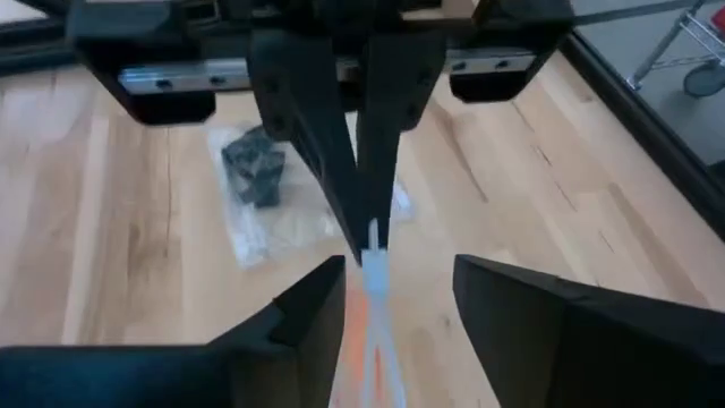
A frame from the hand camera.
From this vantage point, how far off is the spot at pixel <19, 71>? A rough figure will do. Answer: 41 centimeters
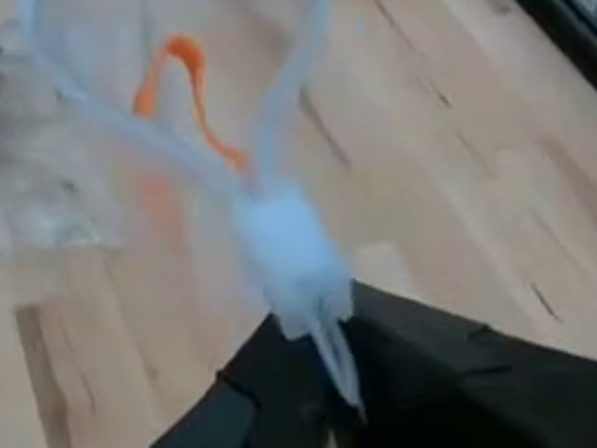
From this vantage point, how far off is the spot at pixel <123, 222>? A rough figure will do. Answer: 35 centimeters
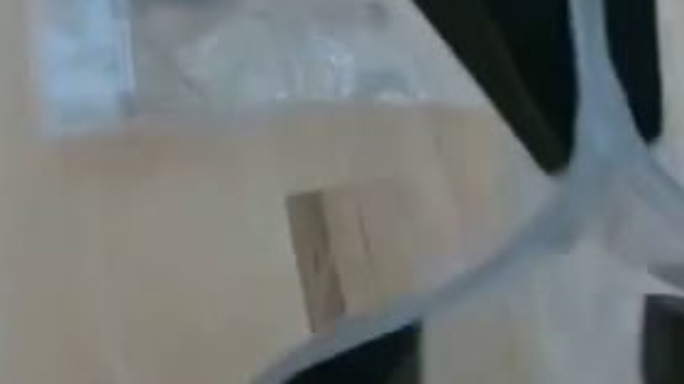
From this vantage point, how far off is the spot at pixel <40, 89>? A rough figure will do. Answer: 23 centimeters
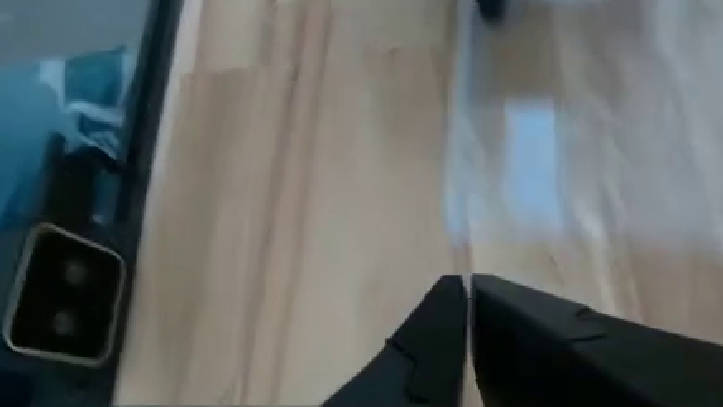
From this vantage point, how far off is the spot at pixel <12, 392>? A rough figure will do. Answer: 22 centimeters
